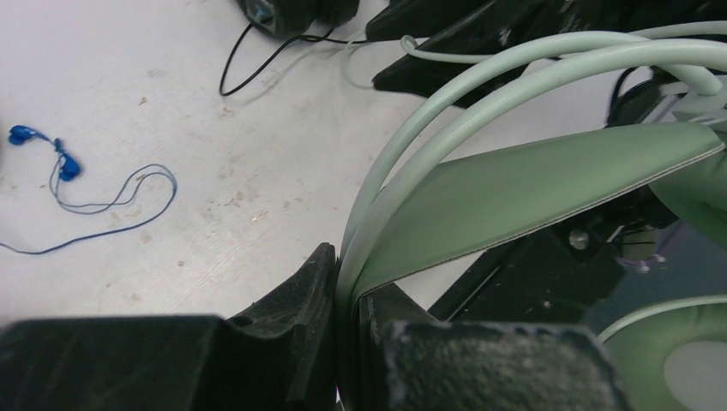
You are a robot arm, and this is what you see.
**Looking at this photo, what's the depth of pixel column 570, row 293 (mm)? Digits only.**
512

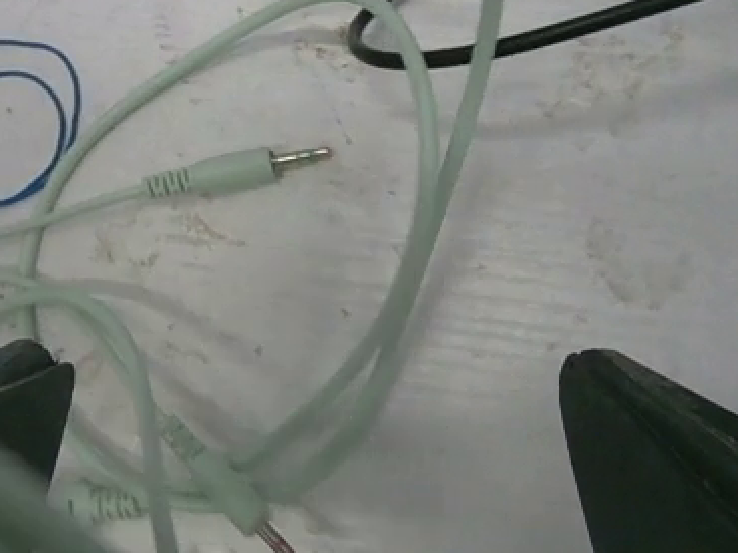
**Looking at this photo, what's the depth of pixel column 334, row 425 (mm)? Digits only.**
217

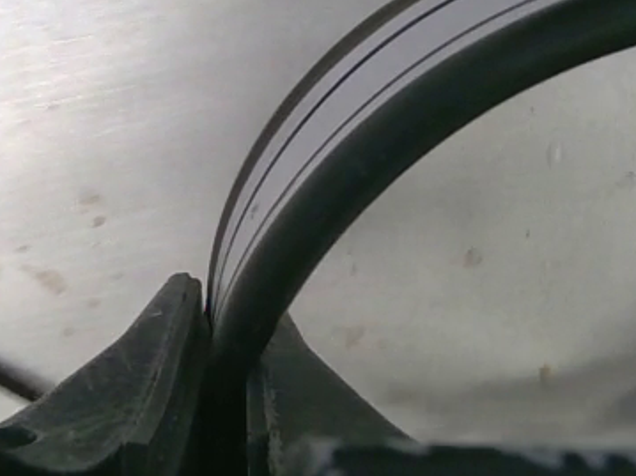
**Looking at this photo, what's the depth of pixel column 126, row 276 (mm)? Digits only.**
191

